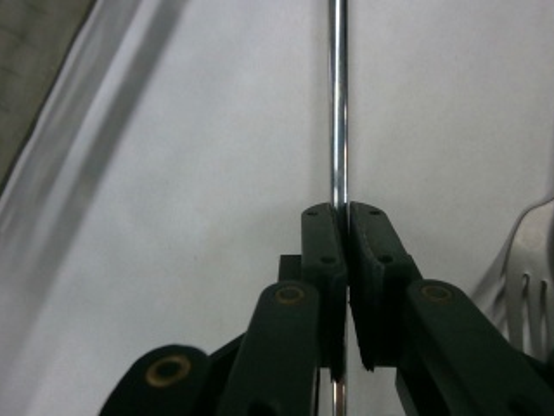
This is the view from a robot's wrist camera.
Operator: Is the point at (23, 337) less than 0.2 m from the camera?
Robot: Yes
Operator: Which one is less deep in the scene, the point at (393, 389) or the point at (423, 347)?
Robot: The point at (423, 347)
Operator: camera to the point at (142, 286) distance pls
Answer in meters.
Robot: 0.117 m
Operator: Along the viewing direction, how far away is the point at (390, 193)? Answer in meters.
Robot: 0.112 m
